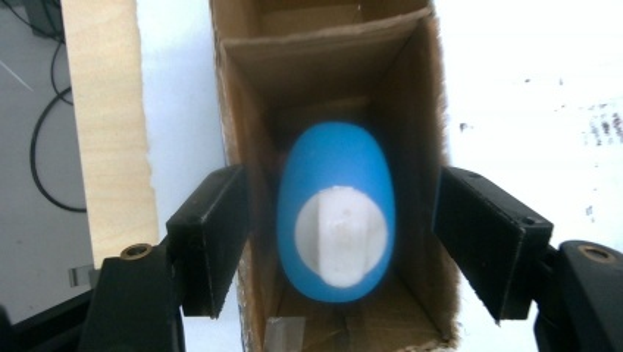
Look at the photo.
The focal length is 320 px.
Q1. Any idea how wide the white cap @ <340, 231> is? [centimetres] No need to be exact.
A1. 3 centimetres

